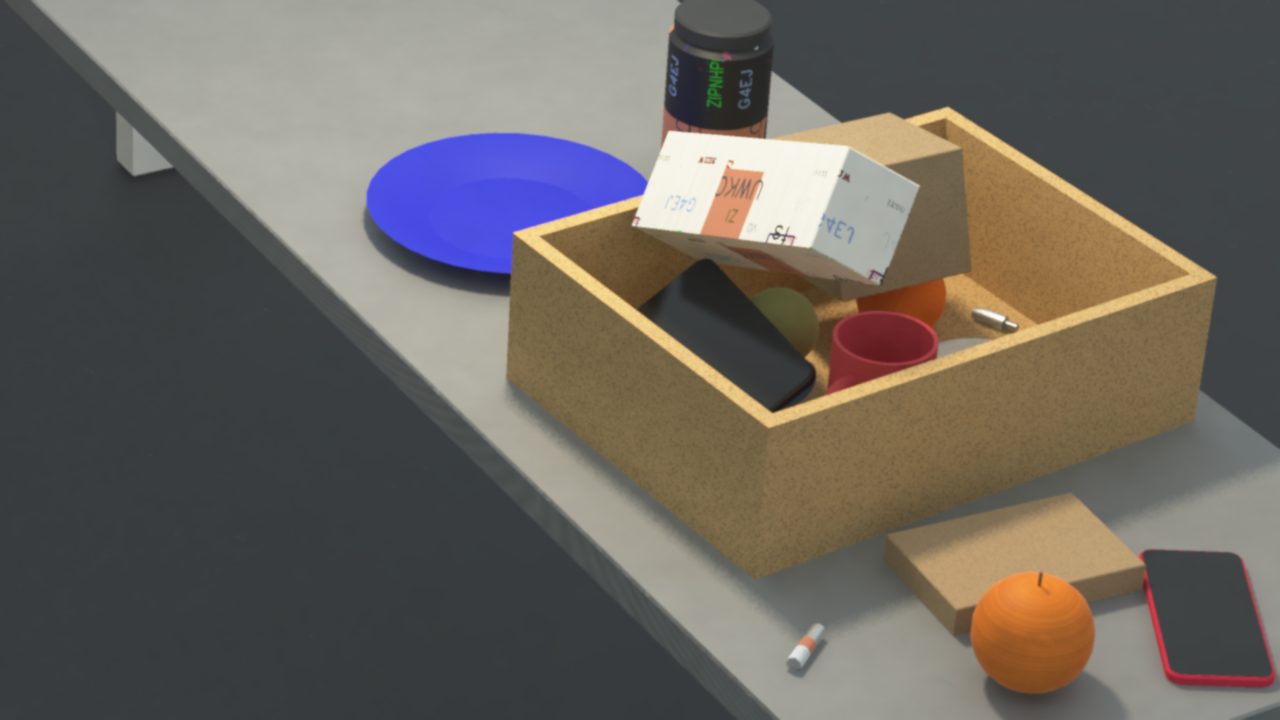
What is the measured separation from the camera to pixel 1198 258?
4281mm

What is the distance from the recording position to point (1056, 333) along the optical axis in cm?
258.5

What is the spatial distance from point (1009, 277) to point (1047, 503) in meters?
0.306

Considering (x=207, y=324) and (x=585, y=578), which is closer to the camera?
(x=585, y=578)

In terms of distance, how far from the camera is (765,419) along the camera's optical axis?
8.078 ft

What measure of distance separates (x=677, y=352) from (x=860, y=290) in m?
0.206

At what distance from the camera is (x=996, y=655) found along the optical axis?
2.389 metres

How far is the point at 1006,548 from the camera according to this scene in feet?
8.288

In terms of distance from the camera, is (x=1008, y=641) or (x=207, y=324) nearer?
(x=1008, y=641)

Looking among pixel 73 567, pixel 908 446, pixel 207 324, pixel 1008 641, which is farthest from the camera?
pixel 207 324

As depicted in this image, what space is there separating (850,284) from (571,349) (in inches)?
8.19

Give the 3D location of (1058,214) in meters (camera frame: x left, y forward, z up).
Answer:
(-0.309, 2.770, 0.107)

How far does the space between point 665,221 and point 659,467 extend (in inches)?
7.33

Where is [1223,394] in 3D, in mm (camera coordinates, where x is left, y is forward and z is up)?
(-625, 4025, -37)

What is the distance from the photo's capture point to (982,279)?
112.82 inches

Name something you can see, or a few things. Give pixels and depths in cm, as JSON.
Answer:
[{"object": "plate", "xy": [491, 193], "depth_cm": 294.8}, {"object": "plug", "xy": [993, 319], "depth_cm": 280.9}]

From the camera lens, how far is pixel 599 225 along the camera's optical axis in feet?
8.812

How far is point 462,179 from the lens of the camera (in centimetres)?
296.1
